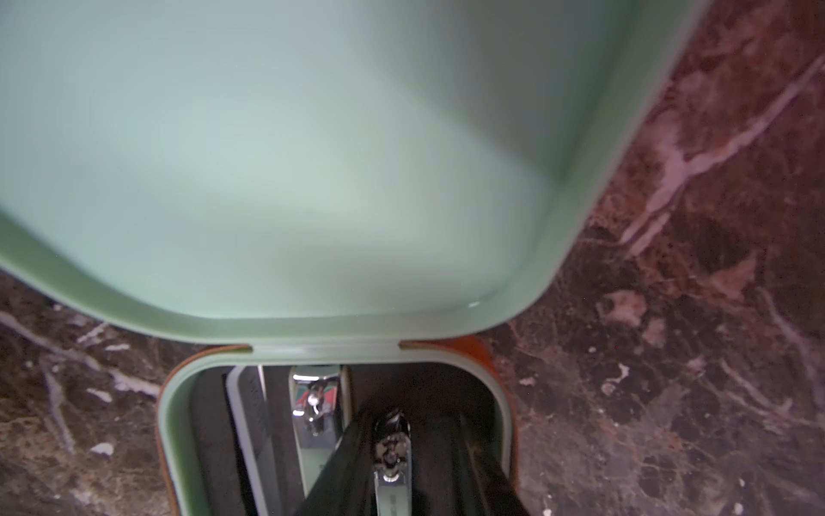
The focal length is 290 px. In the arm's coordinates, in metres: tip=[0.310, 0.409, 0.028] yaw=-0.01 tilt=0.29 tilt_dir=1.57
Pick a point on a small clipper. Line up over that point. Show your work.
Small clipper: pixel (392, 451)
Going straight down, the gripper lands at: (410, 425)
Offset right in the image: about -0.005 m
Offset up in the image: about -0.008 m
Image right, in the arm's axes = (cos(yaw), sin(yaw)) = (cos(-0.01), sin(-0.01)) = (1.000, -0.010)
Image up, in the arm's axes = (-sin(yaw), cos(yaw)) = (0.010, 1.000)
Move = offset right * image right + offset up * image up = -0.005 * (1.000, -0.010) + (-0.008) * (0.010, 1.000) = (-0.005, -0.008) m
Target = tip + move = (0.310, 0.409) + (-0.005, -0.008) = (0.305, 0.401) m
Length of the move = sqrt((-0.005)^2 + (-0.008)^2) = 0.009 m
Lined up before the move (within 0.02 m)? 0.009 < 0.02, so yes
